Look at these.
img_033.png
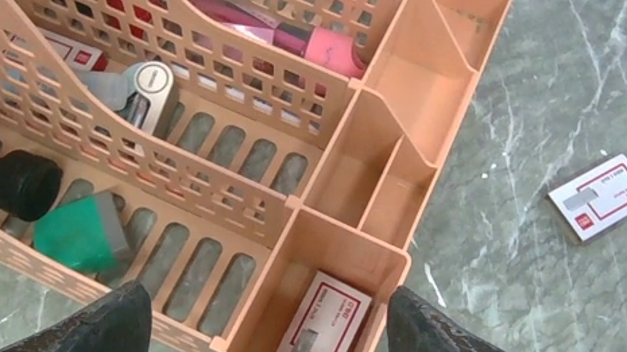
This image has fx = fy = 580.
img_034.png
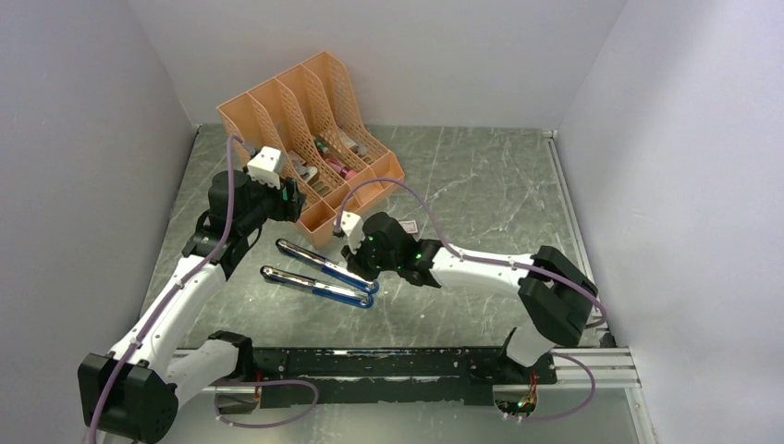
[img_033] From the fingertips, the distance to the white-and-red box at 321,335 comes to 201 mm.
